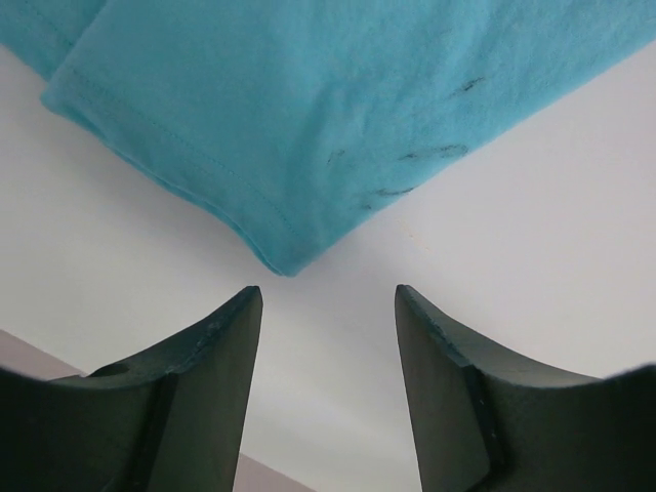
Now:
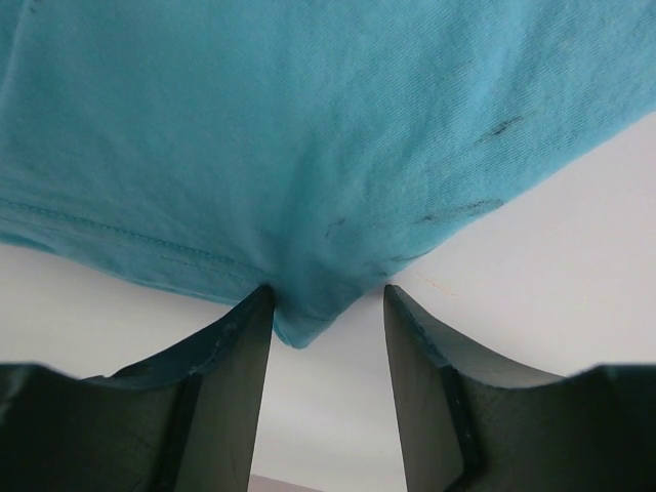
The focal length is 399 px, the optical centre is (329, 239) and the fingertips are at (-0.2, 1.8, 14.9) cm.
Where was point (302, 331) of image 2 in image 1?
[295, 256]
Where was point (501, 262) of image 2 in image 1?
[466, 218]
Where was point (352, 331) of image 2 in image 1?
[337, 271]
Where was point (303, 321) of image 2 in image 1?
[297, 245]
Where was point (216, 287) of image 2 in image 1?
[224, 201]
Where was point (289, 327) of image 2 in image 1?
[283, 252]
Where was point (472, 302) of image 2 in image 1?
[441, 258]
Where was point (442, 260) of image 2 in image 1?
[419, 210]
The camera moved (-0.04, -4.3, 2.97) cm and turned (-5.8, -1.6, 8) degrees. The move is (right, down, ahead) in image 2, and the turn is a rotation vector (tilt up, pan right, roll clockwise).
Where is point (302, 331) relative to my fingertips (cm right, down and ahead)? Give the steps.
In image 1: (295, 256)
Lens distortion: small
Corrected for the turn = (295, 256) rotated by (5.8, 1.6, -8) degrees = (306, 219)
Disparity in y = 219 − 331 = -112 px
Pixels from centre = 219 − 239 = -20 px
Depth = (focal length × move down − pixels from centre × move ahead) ÷ disparity = (399 × (-4.3) − (-20) × 2.97) ÷ (-112) = (-1715.7 − (-59.4)) ÷ (-112) = -1656.3 ÷ (-112) = 14.8 cm
Right of the camera = (x − centre x) × depth ÷ focal length = (302 − 329) × 14.8 ÷ 399 = -1.0 cm
Down from the camera = (y − centre y) × depth ÷ focal length = (331 − 239) × 14.8 ÷ 399 = 3.4 cm
From the fingertips = (right, down, depth) − fingertips = (-1.0, 3.4, 14.8) − (-0.2, 1.8, 14.9) = (-0.8, 1.6, -0.1) cm
Between the fingers? yes
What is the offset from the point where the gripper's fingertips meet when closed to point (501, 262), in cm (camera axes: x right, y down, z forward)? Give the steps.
In image 1: (466, 218)
Lens distortion: small
Corrected for the turn = (466, 218) rotated by (5.8, 1.6, -8) degrees = (473, 157)
Disparity in y = 157 − 262 = -105 px
Pixels from centre = 157 − 239 = -82 px
Depth = (focal length × move down − pixels from centre × move ahead) ÷ disparity = (399 × (-4.3) − (-82) × 2.97) ÷ (-105) = (-1715.7 − (-243.54)) ÷ (-105) = -1472.16 ÷ (-105) = 14.0 cm
Right of the camera = (x − centre x) × depth ÷ focal length = (501 − 329) × 14.0 ÷ 399 = 6.0 cm
Down from the camera = (y − centre y) × depth ÷ focal length = (262 − 239) × 14.0 ÷ 399 = 0.8 cm
From the fingertips = (right, down, depth) − fingertips = (6.0, 0.8, 14.0) − (-0.2, 1.8, 14.9) = (6.2, -1.0, -0.9) cm
Between the fingers? no
